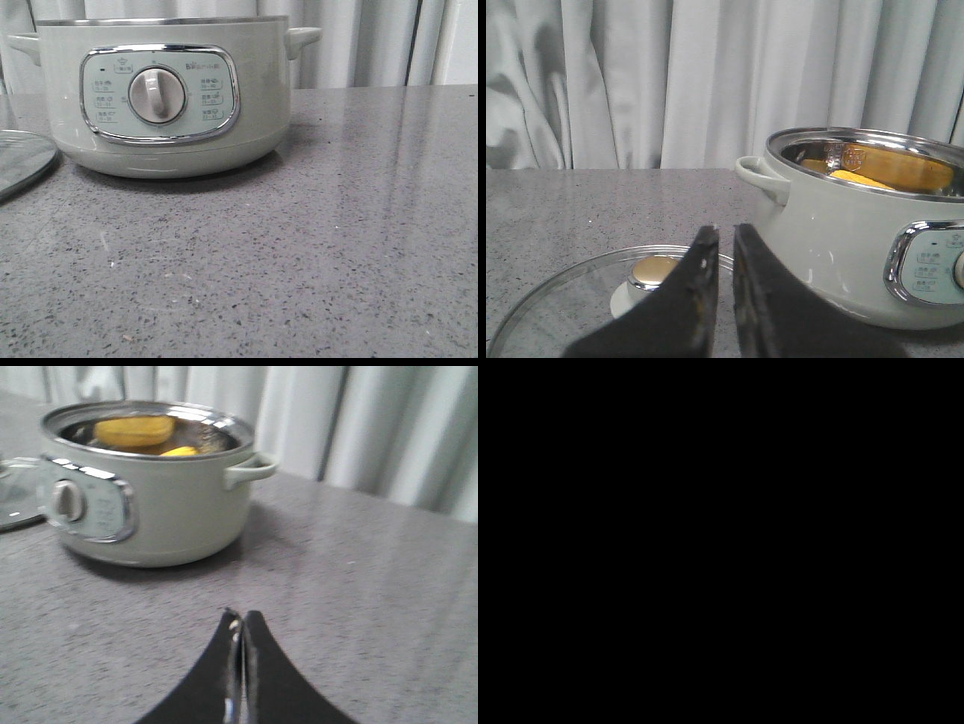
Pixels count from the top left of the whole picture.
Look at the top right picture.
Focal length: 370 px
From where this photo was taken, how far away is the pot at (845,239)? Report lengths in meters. Roughly 0.300 meters.
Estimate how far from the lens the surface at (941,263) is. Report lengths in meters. The depth is 0.287 meters.
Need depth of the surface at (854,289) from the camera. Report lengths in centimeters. 30.7 centimeters, roughly.
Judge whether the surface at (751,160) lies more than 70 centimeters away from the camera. no
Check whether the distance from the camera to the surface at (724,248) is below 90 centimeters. yes
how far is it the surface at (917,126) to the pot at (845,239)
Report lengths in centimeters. It's about 61.5 centimeters.
